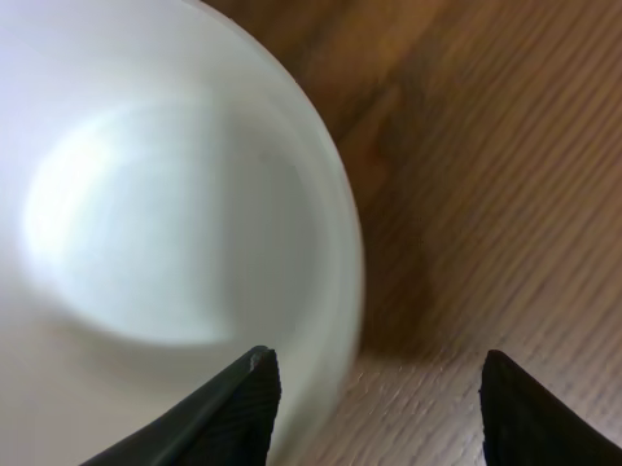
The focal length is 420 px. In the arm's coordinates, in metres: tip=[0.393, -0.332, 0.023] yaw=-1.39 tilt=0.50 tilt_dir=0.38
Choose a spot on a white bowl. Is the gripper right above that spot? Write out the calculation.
White bowl: pixel (163, 244)
Going straight down, the gripper lands at: (385, 353)
Gap right in the picture ≈ -0.069 m
Gap up in the picture ≈ 0.033 m
Picture right, in the arm's axes = (cos(yaw), sin(yaw)) = (cos(-1.39), sin(-1.39)) = (0.180, -0.984)
Picture up, in the arm's axes = (-sin(yaw), cos(yaw)) = (0.984, 0.180)
Move = gap right * picture right + gap up * picture up = -0.069 * (0.180, -0.984) + 0.033 * (0.984, 0.180) = (0.020, 0.074) m
New position = tip + move = (0.393, -0.332) + (0.020, 0.074) = (0.413, -0.258) m
Length of the move = sqrt(0.020^2 + 0.074^2) = 0.077 m
Lined up (within 0.02 m)? 0.077 >= 0.02, so no
